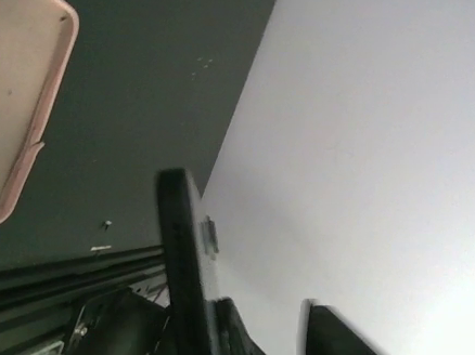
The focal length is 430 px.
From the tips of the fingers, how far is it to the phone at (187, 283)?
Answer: 17 mm
